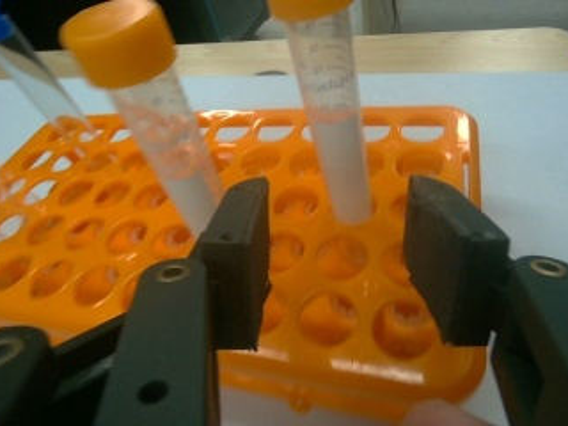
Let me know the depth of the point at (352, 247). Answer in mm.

132

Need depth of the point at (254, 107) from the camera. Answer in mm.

293

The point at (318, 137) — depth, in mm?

116

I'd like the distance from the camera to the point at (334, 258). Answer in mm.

132

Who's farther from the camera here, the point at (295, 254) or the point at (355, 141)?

point at (295, 254)

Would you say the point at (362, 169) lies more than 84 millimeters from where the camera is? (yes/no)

yes

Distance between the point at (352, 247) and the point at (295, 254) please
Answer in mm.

21

